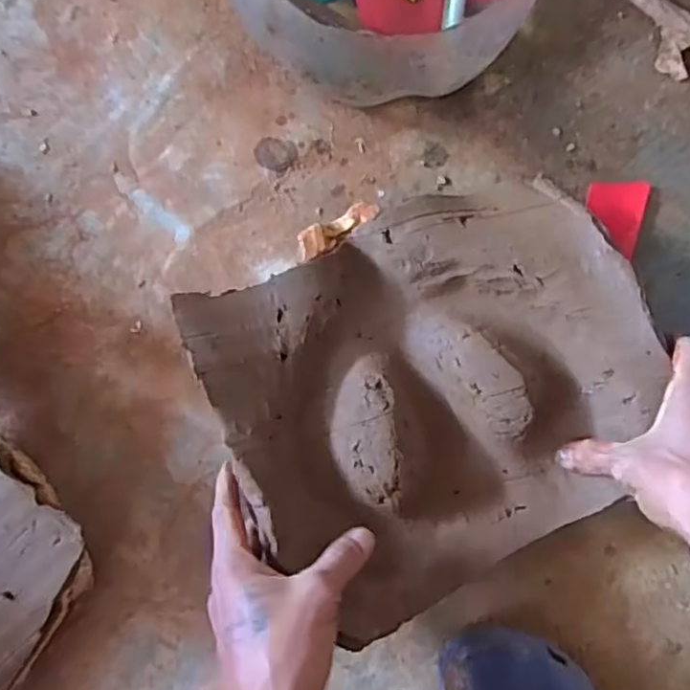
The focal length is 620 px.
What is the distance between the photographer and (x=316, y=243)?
17.90 inches

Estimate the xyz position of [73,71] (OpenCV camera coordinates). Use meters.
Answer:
(-0.225, -0.227, 0.515)

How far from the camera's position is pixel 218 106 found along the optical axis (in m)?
0.52

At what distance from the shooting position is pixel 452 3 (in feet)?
1.60

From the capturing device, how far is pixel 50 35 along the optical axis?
1.693 feet

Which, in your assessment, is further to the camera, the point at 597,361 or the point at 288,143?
the point at 288,143

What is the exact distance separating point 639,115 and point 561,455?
0.29m

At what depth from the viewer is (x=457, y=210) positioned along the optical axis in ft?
1.49

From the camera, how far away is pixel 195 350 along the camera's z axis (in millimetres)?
412

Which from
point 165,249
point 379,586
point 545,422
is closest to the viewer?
point 379,586

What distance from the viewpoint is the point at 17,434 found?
0.49m

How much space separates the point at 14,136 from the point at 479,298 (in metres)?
0.40

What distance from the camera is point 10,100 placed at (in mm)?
512

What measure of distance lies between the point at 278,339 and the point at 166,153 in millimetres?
200

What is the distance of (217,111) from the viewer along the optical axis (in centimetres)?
51.5

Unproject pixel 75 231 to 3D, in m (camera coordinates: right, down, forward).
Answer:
(-0.219, -0.093, 0.508)

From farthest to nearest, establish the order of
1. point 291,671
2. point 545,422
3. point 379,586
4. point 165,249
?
point 165,249, point 545,422, point 379,586, point 291,671

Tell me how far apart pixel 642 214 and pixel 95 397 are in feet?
1.52

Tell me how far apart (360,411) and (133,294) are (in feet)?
0.70

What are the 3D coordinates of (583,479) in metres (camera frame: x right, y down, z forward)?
(0.170, 0.096, 0.443)

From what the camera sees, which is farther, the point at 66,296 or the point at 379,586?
the point at 66,296

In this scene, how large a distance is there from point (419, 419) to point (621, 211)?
241 mm

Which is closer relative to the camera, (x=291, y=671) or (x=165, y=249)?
(x=291, y=671)
